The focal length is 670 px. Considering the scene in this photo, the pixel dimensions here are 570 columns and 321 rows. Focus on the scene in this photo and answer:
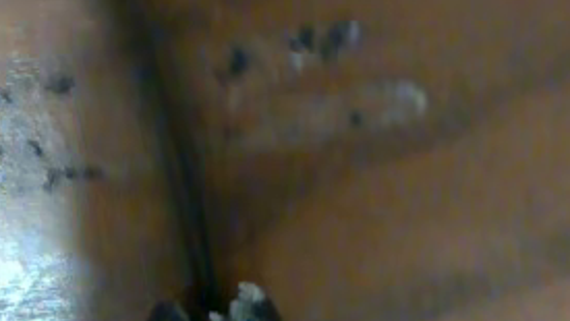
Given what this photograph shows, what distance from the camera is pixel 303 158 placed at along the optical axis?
96 mm

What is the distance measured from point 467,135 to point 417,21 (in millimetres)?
17

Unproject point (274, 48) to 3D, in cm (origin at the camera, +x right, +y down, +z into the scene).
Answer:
(-0.2, -1.5, 9.2)

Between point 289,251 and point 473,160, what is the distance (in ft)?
0.094

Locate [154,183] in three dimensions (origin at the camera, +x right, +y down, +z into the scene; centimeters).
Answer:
(-1.9, 0.3, 9.5)

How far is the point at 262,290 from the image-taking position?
10.0cm

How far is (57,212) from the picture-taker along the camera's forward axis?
9.6cm

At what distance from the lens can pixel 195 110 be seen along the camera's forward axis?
94 millimetres

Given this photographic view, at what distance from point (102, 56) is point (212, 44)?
15 mm

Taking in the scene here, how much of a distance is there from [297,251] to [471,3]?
0.137 ft

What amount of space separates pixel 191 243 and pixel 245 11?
0.112 feet

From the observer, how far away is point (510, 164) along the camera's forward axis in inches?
3.86

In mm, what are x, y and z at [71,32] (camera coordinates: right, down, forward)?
(-30, -18, 90)

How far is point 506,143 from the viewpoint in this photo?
0.319 ft

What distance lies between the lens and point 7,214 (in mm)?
95

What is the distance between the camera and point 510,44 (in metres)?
0.094

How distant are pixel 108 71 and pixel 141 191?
0.018 metres

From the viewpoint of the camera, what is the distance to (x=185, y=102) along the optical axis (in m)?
0.093
